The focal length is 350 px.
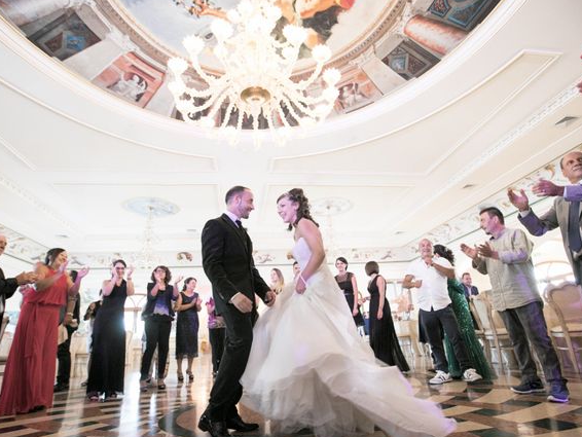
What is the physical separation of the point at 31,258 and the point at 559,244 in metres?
16.1

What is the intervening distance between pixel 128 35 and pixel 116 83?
2.59 feet

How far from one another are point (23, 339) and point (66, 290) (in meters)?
0.57

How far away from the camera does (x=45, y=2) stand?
4.54m

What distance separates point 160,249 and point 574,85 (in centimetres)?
1262

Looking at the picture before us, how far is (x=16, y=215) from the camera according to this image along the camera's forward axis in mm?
9570

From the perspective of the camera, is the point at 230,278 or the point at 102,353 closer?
the point at 230,278

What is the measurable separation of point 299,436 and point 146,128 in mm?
6070

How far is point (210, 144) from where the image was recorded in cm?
711

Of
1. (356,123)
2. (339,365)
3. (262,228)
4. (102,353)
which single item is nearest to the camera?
(339,365)

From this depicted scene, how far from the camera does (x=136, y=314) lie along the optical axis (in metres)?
12.6

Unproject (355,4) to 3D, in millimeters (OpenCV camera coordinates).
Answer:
(989, -3307, 5383)

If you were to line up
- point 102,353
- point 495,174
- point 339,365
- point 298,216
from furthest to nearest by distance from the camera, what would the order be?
point 495,174
point 102,353
point 298,216
point 339,365

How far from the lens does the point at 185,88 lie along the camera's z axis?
188 inches

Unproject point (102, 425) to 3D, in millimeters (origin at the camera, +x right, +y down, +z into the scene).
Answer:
(-1357, 1485, 2441)

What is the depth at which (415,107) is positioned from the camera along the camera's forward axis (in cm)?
632

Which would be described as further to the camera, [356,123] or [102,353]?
[356,123]

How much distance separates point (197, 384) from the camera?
4993 millimetres

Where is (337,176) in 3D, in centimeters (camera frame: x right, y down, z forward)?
(118, -107, 880)

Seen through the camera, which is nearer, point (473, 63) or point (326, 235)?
point (473, 63)

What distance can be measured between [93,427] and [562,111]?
824 centimetres

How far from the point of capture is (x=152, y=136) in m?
6.72

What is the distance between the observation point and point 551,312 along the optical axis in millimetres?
5124
